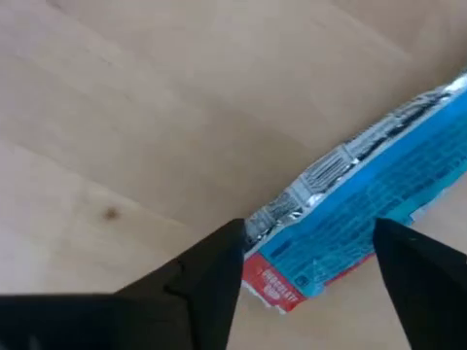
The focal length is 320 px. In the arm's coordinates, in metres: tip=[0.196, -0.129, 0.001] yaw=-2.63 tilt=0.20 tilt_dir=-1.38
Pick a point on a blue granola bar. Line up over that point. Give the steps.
Blue granola bar: pixel (425, 159)
Spot straight below the gripper: (312, 231)
Gap right in the picture ≈ 0.036 m
Gap up in the picture ≈ 0.025 m
Picture right, in the arm's axes = (cos(yaw), sin(yaw)) = (cos(-2.63), sin(-2.63)) = (-0.872, -0.490)
Picture up, in the arm's axes = (-sin(yaw), cos(yaw)) = (0.490, -0.872)
Move = gap right × picture right + gap up × picture up = 0.036 × (-0.872, -0.490) + 0.025 × (0.490, -0.872) = (-0.019, -0.039) m
New position = tip + move = (0.196, -0.129) + (-0.019, -0.039) = (0.177, -0.168) m
Distance to move = √((-0.019)² + (-0.039)²) = 0.043 m
Already lined up (within 0.02 m)? 0.043 ≥ 0.02, so no
